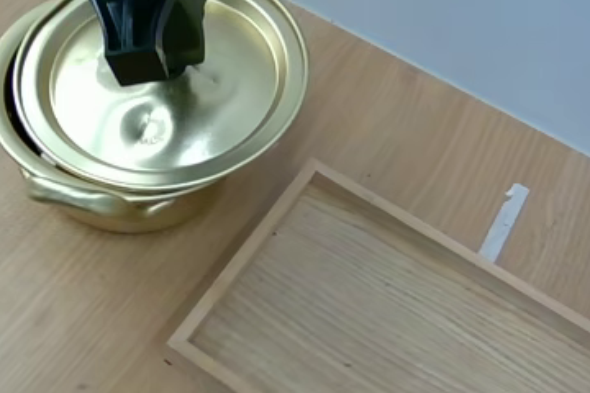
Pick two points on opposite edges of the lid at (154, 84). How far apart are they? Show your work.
Physical size: about 16.6 cm
Edge pixels: (17, 103), (306, 64)
Size in the image = sqrt((306 - 17)^2 + (103 - 64)^2) = 292 px
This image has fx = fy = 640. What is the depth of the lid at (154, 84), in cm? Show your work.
Distance from the camera = focal length * physical size / size in the image = 640 * 16.6 / 292 = 36.4 cm
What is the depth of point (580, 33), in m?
0.408
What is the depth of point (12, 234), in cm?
39.5
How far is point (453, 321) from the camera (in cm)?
38.4
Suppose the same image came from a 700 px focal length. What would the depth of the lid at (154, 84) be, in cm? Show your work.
Distance from the camera = focal length * physical size / size in the image = 700 * 16.6 / 292 = 39.8 cm
